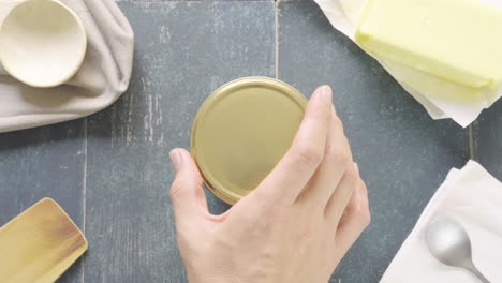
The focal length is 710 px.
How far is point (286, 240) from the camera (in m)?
0.403
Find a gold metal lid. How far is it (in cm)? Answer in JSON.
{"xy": [245, 133], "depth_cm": 44.5}
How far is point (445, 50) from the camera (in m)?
0.495
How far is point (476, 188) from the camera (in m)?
0.508
